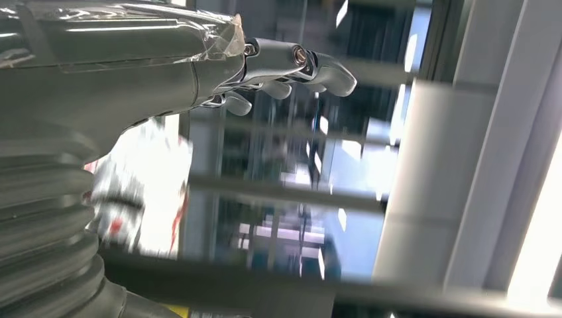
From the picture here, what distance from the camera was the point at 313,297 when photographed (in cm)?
34.8

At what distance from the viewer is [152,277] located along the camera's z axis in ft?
1.16

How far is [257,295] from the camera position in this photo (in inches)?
13.85

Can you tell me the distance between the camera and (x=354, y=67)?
2191 millimetres

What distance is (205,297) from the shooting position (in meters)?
0.35

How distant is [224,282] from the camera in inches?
13.81

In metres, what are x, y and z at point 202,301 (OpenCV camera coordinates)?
(-0.100, 0.175, 0.355)

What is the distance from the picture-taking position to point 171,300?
0.36 m

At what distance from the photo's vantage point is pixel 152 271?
35.1 centimetres

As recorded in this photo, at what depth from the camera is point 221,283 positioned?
351 millimetres
